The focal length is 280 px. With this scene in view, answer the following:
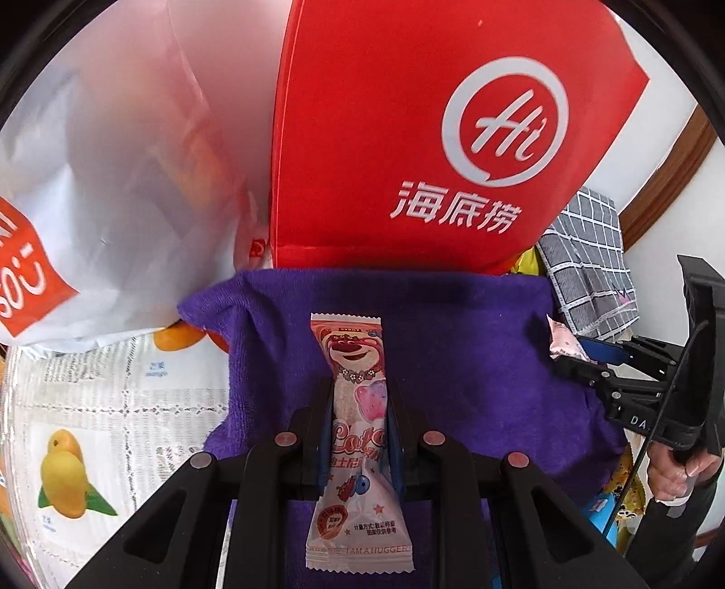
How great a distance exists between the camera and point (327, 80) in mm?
77

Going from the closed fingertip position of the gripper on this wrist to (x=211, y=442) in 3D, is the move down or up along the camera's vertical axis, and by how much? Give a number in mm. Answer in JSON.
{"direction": "down", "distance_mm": 28}

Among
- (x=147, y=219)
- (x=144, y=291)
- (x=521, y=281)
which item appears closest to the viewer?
(x=147, y=219)

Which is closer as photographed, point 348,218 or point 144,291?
point 144,291

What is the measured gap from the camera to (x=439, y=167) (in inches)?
4.93

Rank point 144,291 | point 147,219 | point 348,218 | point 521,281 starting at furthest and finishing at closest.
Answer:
point 521,281 > point 348,218 > point 144,291 > point 147,219

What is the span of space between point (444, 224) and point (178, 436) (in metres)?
0.209

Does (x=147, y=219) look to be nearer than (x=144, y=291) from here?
Yes

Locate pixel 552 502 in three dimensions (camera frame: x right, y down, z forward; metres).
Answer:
(0.048, 0.046, 0.043)

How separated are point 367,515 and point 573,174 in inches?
9.12

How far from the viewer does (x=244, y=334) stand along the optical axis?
0.460 feet

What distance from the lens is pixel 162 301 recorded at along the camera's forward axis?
13.0cm

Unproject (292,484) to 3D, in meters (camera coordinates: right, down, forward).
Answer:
(-0.017, 0.044, 0.062)

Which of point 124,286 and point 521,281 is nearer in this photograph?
point 124,286

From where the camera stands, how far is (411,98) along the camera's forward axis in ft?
0.290

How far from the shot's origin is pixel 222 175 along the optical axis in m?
0.130

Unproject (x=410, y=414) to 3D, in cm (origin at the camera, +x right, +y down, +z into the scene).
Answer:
(1.8, 3.3, 8.8)

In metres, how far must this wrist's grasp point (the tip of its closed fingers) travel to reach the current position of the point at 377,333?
0.028

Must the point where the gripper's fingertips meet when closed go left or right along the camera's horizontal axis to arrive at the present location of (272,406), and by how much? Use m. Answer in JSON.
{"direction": "left", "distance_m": 0.046}

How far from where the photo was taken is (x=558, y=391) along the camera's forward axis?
205 mm

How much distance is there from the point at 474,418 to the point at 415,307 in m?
0.094

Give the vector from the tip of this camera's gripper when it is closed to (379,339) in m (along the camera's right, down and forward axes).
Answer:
(0.010, -0.023, -0.005)

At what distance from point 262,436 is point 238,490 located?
0.208 feet

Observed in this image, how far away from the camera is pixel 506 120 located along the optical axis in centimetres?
9.9

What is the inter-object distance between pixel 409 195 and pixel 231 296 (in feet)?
0.367

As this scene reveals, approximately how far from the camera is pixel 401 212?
0.152 metres

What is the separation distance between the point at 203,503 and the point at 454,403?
0.171 meters
